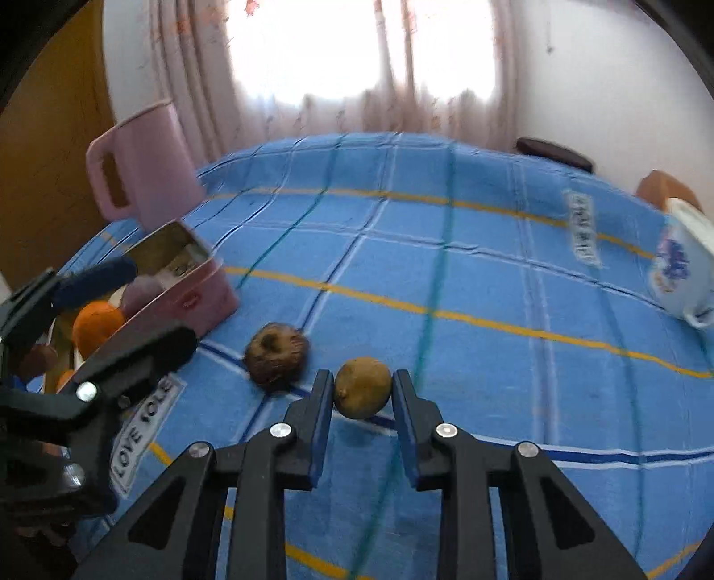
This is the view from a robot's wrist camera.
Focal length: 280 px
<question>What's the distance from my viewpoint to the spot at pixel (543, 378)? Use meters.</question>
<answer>0.128 m</answer>
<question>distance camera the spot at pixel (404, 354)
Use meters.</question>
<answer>0.155 m</answer>
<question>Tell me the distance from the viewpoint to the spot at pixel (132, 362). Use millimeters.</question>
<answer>65 mm</answer>
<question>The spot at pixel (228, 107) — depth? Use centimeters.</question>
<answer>72.3 cm</answer>
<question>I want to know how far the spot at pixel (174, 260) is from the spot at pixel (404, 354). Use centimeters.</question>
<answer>27.2 cm</answer>
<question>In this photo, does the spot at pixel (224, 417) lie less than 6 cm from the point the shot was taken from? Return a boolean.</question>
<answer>false</answer>
